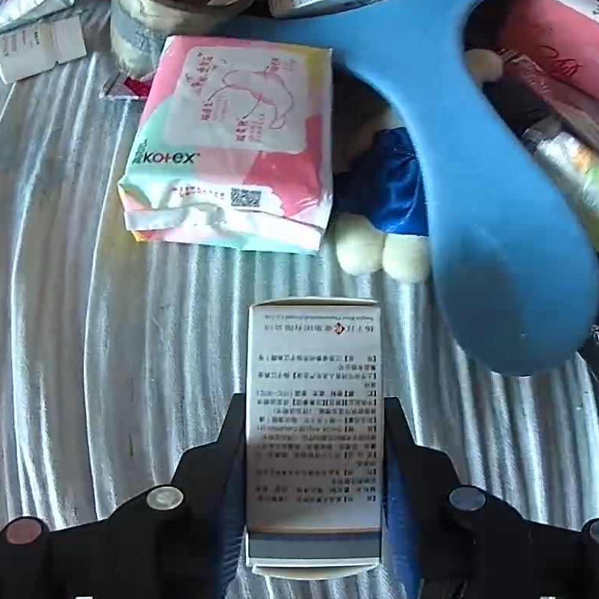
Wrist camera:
Give me the width of the white medicine box, please. In cm, please. Tell me briefly. -> Around 3.1 centimeters across.
Depth of the white medicine box from the viewer (cm)? Tell me briefly. -> Estimated at 10.2 centimeters.
